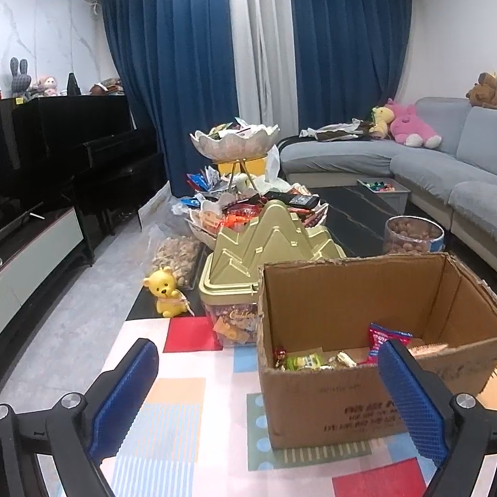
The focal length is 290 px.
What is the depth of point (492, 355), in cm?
18.9
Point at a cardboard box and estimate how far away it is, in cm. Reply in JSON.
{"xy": [311, 305], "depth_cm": 33.7}
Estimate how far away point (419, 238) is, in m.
0.429
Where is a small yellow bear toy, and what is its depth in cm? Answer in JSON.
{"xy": [171, 301], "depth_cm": 47.4}
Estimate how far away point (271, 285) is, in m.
0.323
